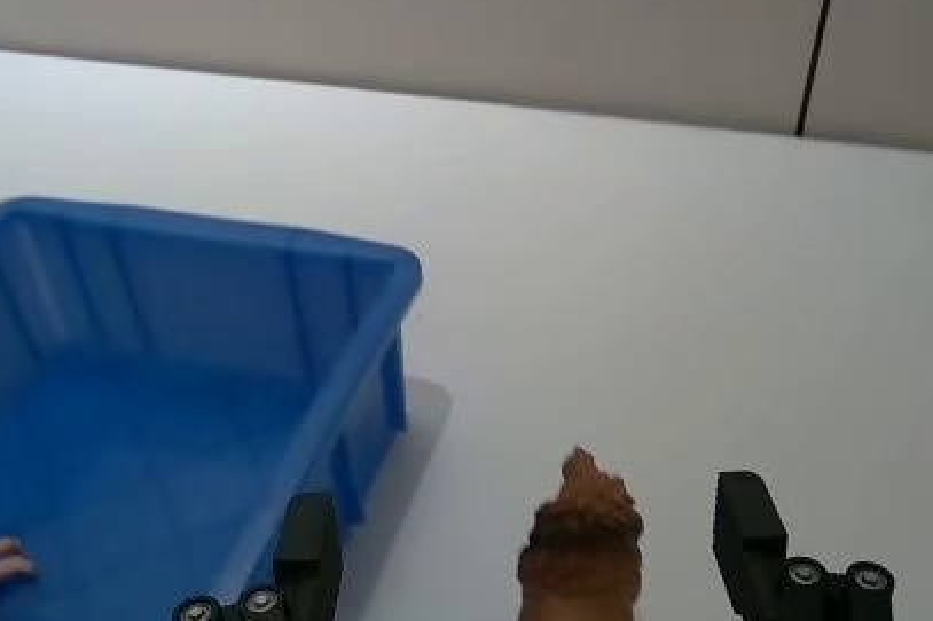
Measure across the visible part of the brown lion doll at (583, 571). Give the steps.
Actual size ≈ 3.3 cm
Opposite edges: (519, 569), (640, 574)
Size in pixels = sqrt((640 - 519)^2 + (574 - 569)^2) = 121 px
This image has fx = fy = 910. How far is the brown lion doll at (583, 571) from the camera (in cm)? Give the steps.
Distance = focal length * actual size / size in pixels = 910 * 3.3 / 121 = 24.8 cm
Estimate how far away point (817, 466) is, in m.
0.34
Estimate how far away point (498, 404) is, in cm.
36.9
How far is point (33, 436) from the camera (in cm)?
34.8
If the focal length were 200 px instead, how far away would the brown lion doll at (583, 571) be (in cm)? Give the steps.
Distance = focal length * actual size / size in pixels = 200 * 3.3 / 121 = 5.5 cm
